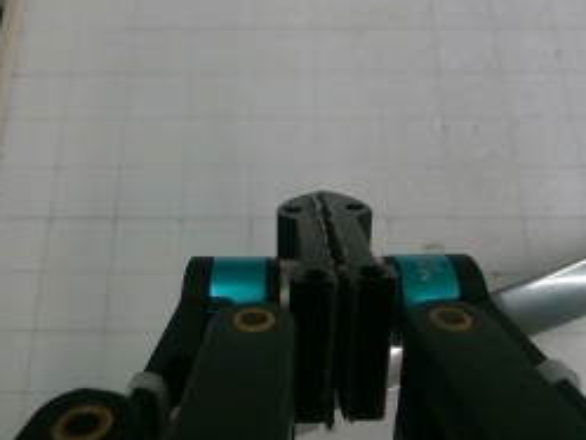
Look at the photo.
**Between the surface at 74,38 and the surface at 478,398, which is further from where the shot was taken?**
The surface at 74,38 is farther.

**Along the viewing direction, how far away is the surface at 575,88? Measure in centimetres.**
Looks like 19.8 cm.

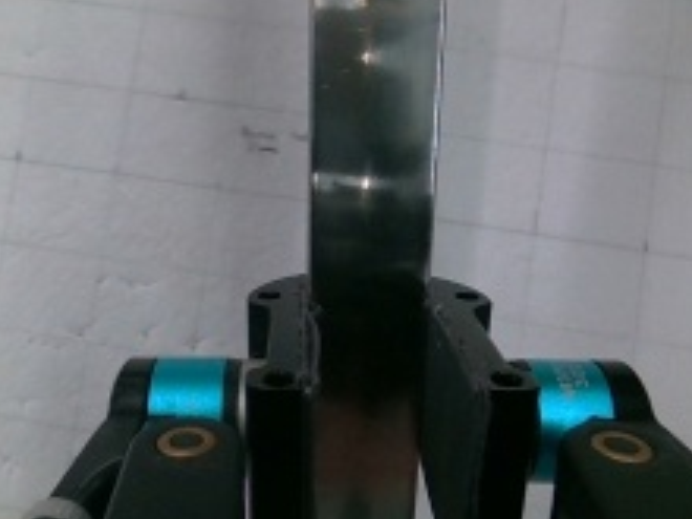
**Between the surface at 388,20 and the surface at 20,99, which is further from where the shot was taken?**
The surface at 20,99 is farther.

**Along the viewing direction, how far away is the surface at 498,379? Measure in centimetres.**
Looks like 7.6 cm.

